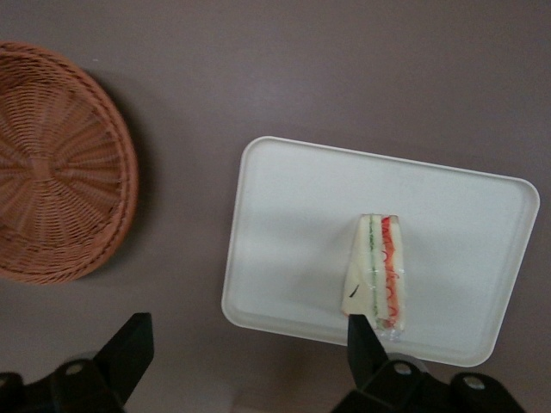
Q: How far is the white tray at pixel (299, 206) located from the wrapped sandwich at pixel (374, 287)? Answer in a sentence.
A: The segment joining the white tray at pixel (299, 206) and the wrapped sandwich at pixel (374, 287) has a length of 0.14 metres.
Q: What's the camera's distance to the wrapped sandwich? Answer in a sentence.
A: The estimated depth of the wrapped sandwich from the camera is 0.39 metres.
